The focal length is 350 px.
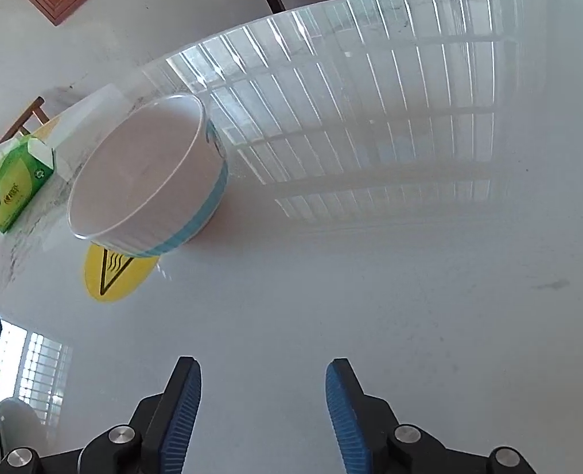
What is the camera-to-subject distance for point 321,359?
0.522 ft

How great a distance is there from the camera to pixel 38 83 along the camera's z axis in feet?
3.637

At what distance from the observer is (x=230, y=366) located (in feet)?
0.572

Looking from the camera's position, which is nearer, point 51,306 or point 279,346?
point 279,346

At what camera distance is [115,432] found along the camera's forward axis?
0.069 metres

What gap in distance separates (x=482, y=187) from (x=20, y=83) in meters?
1.694

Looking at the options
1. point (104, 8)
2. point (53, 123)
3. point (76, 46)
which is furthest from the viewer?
point (76, 46)

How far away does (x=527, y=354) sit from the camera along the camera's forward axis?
123 millimetres

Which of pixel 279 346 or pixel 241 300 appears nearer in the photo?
pixel 279 346

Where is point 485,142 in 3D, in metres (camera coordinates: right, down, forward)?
(0.117, -0.059, 0.184)

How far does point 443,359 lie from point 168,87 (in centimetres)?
40.2

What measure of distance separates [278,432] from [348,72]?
0.260 metres

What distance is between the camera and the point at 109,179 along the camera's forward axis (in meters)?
0.238

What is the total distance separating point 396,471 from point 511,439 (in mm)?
84

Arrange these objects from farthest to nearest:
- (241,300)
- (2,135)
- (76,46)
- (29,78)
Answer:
(2,135) > (29,78) > (76,46) > (241,300)

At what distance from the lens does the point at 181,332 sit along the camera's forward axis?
0.648 feet

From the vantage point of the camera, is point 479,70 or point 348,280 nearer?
point 348,280

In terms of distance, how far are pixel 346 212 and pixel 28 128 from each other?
164.4cm

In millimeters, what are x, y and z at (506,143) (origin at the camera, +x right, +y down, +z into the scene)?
(129, -59, 179)

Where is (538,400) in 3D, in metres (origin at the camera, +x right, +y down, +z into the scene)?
(0.108, 0.065, 0.111)

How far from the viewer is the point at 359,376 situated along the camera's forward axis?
0.148 m

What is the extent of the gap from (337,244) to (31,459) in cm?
16.6

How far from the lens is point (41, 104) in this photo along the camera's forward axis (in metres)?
1.155
